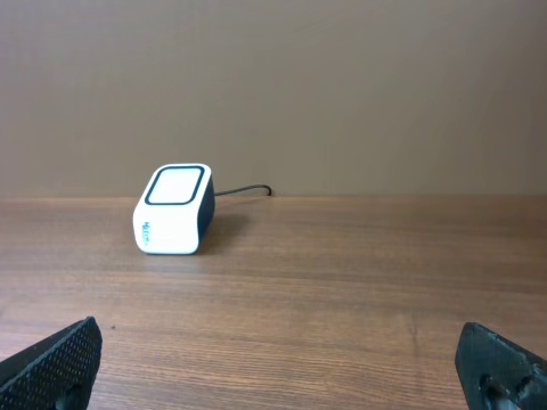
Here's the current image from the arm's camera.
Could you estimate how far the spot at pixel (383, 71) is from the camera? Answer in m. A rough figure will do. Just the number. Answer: 0.53
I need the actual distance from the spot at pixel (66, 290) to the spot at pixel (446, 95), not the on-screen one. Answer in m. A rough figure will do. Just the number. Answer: 0.57
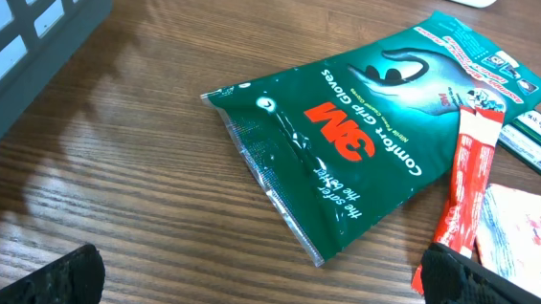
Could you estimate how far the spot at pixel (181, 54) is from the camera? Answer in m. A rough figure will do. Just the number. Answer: 0.25
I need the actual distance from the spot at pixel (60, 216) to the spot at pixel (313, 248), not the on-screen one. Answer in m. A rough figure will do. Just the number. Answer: 0.14
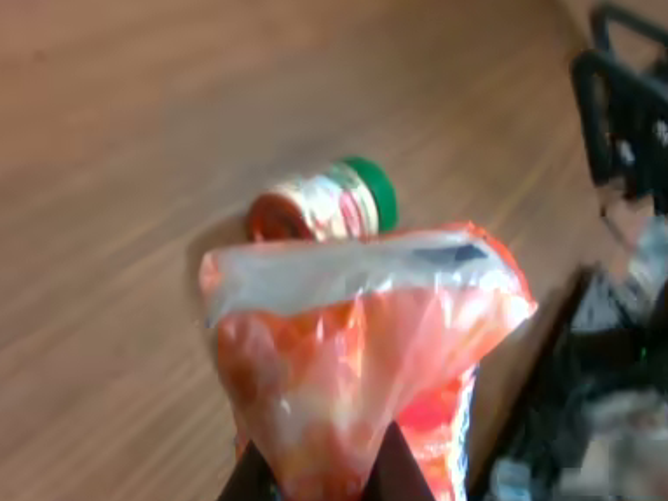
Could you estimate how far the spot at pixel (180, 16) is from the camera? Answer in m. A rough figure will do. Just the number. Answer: 0.41
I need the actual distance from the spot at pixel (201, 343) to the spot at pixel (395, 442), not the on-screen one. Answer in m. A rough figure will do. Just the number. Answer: 0.27
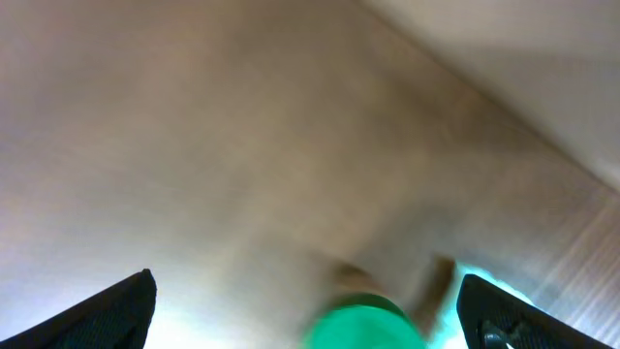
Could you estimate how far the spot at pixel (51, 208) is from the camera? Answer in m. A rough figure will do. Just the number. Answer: 0.29
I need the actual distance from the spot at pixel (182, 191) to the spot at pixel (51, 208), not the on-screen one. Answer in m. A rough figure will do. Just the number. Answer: 0.13
